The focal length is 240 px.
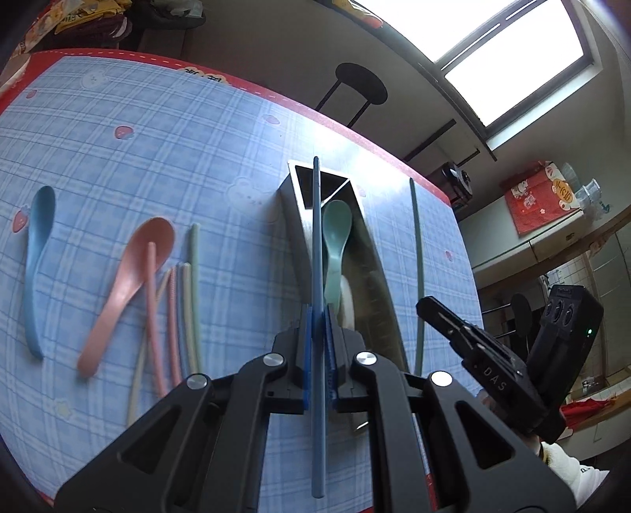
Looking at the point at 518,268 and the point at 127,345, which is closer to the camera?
the point at 127,345

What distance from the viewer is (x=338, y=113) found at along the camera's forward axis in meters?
1.084

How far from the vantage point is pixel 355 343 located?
90 millimetres

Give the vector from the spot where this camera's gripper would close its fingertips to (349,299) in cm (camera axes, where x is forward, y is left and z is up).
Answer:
(12.1, -3.6, -1.3)

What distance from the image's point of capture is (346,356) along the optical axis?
0.082m

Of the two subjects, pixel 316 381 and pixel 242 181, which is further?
pixel 242 181

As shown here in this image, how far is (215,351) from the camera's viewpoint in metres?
0.176

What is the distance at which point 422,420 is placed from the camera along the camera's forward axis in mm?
61

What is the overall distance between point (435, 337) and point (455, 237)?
1.049 feet

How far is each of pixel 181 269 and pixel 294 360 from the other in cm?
15.1

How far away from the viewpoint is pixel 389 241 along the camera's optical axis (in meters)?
0.369

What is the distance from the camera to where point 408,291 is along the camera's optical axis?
1.138ft

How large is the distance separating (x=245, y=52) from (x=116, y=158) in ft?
3.205

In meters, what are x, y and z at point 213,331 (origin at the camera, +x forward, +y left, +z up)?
(0.182, 0.085, -0.064)

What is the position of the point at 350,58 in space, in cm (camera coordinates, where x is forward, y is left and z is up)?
(82.4, -15.6, 87.4)

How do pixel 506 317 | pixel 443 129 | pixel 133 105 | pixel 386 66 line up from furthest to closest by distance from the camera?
pixel 506 317 → pixel 443 129 → pixel 386 66 → pixel 133 105

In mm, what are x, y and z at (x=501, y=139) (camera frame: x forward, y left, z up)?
(1185, -1300, 800)

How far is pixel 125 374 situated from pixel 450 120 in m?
1.589

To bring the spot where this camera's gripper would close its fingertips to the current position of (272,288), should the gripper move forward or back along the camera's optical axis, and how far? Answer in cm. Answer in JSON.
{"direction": "forward", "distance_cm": 9.9}

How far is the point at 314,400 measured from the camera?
0.104 meters

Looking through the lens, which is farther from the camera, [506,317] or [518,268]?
[506,317]

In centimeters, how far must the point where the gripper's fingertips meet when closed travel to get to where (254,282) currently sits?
10.8

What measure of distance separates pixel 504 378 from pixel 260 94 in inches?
19.20

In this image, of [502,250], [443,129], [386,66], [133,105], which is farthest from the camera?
[502,250]

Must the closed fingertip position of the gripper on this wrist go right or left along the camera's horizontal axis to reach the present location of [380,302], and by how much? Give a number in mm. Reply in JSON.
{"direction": "right", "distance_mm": 72}

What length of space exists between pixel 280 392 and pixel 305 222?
0.179 m

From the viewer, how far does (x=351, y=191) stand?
0.987ft
